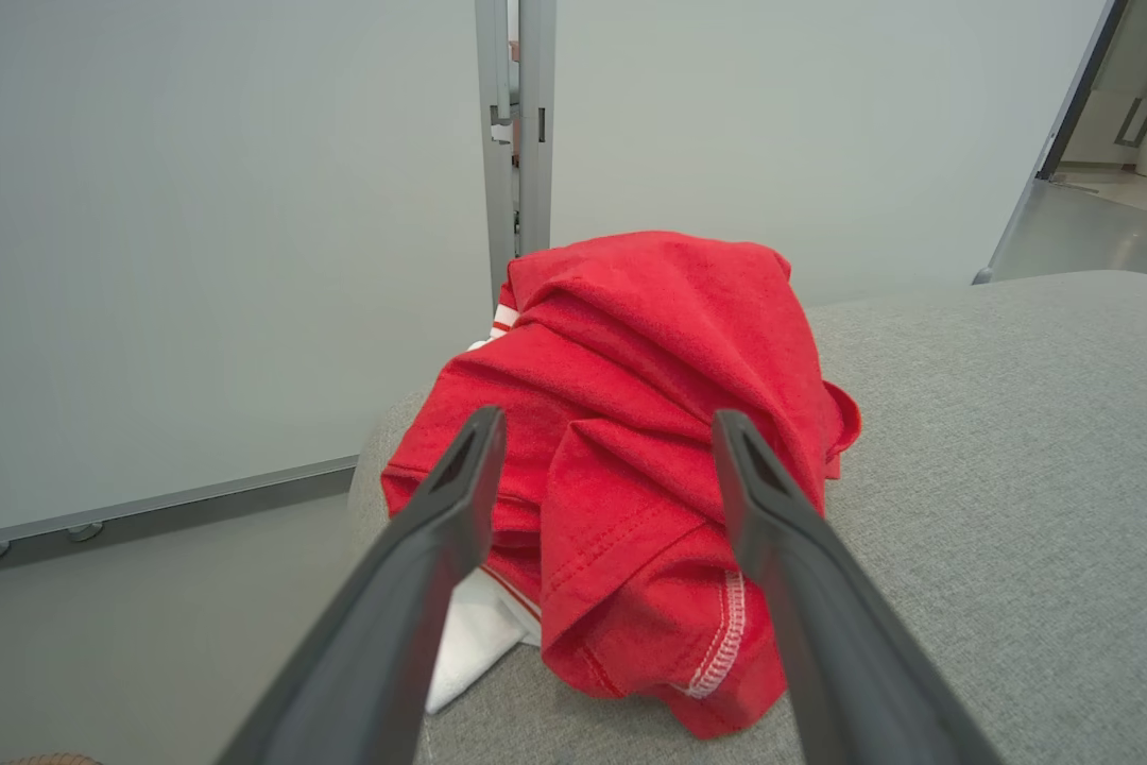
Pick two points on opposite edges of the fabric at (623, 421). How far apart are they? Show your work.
Real span ≈ 18.0 cm
Opposite edges: (596, 696), (642, 232)
Apparent span = √((642 - 596)² + (696 - 232)²) = 466 px
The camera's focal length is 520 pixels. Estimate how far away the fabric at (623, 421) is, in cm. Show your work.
Distance = focal length × real span / apparent span = 520 × 18.0 / 466 = 20.1 cm
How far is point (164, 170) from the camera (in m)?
0.47
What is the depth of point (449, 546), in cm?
8.0
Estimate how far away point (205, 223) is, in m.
0.50
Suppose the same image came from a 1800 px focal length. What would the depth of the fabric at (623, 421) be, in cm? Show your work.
Distance = focal length × real span / apparent span = 1800 × 18.0 / 466 = 69.5 cm
